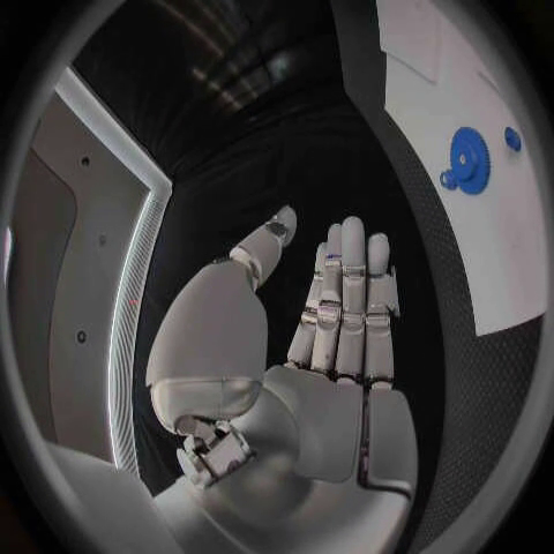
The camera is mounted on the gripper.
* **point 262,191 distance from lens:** 30.5in
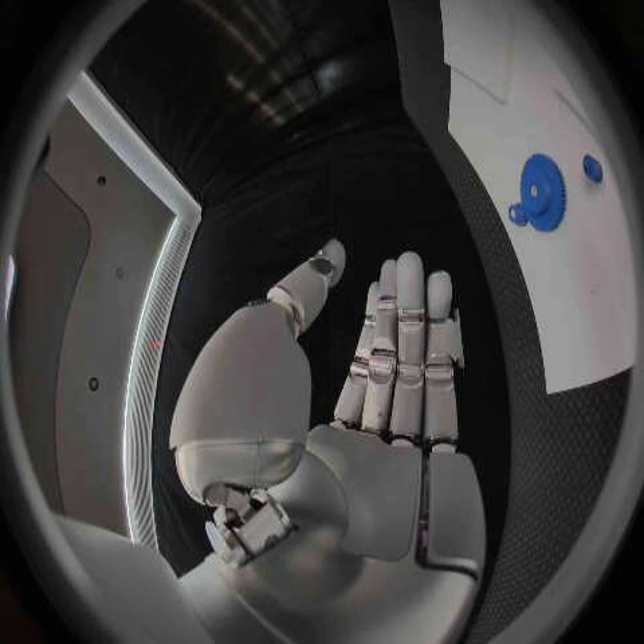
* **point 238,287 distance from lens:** 34.2in
